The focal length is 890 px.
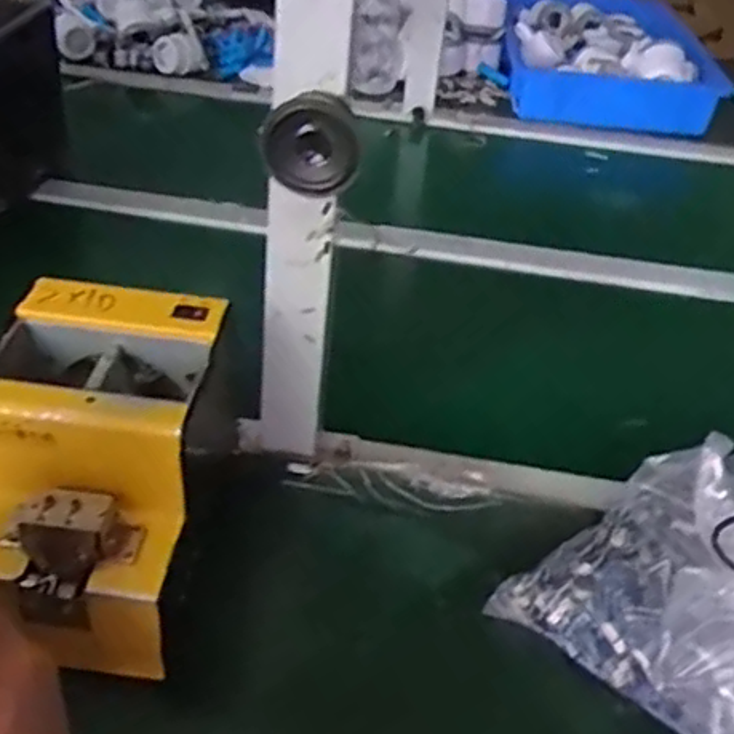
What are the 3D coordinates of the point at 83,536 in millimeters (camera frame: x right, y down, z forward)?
(-148, 89, 464)

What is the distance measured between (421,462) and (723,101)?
80.0 centimetres

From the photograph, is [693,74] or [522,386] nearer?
[522,386]

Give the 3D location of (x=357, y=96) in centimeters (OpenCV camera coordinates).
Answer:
(-1.3, -37.1, 122.6)

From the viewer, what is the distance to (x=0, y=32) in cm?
86.5

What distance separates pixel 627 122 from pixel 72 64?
0.800 m

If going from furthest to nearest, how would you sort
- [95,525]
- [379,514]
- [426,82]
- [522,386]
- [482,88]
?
[482,88] > [426,82] > [522,386] > [379,514] > [95,525]

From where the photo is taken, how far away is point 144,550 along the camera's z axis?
475mm

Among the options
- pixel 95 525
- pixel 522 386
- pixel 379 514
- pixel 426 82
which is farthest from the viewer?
pixel 426 82

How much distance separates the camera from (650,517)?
1.827 ft

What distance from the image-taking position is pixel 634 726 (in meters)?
0.521

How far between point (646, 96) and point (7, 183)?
0.805 metres

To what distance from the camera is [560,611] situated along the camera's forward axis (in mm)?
529

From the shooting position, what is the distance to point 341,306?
3.605 feet

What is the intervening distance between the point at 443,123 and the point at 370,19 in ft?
0.552

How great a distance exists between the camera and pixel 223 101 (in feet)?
4.269

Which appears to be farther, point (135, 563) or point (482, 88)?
point (482, 88)

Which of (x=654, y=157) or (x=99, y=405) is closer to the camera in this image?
(x=99, y=405)

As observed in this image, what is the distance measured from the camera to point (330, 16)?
1.492 ft

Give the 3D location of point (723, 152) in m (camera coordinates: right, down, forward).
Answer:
(0.458, -0.276, 1.164)

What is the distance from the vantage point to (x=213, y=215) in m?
0.980

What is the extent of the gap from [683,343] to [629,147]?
1.191 ft

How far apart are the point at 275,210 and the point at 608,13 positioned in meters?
1.090
